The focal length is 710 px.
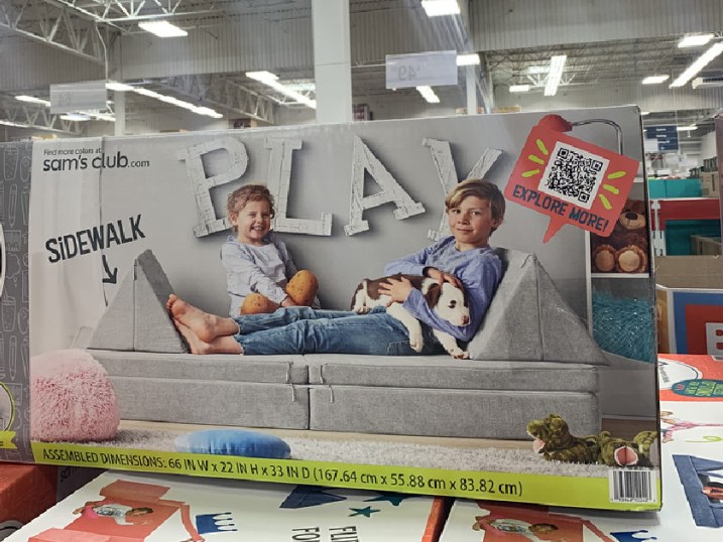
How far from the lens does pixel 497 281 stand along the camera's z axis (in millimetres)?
769

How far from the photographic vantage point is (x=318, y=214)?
31.9 inches

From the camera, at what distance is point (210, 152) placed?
848mm

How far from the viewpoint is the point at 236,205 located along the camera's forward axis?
2.73 feet

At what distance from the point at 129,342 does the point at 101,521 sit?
0.21m

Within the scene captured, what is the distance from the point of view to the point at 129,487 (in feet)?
2.97

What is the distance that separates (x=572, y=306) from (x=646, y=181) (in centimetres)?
15

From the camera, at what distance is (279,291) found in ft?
2.69

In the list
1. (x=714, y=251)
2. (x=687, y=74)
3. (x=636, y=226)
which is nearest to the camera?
(x=636, y=226)

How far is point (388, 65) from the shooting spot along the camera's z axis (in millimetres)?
6452

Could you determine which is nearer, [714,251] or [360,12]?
[714,251]

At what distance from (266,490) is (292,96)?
36.2ft

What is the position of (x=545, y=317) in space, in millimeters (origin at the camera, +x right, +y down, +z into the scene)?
(191, 49, 761)

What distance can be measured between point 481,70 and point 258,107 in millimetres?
3853

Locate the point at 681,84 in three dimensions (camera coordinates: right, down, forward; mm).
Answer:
(5512, -3237, 12736)

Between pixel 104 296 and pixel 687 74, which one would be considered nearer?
pixel 104 296

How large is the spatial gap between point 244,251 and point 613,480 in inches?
18.6

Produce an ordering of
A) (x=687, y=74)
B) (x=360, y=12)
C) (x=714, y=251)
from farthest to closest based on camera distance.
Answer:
(x=687, y=74), (x=360, y=12), (x=714, y=251)

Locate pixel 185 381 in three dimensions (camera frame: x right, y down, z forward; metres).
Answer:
(-0.22, 0.14, 0.87)

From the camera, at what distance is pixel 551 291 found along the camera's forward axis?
2.48 feet

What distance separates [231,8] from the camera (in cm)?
1016

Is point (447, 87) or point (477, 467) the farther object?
point (447, 87)

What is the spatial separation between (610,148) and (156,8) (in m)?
10.00
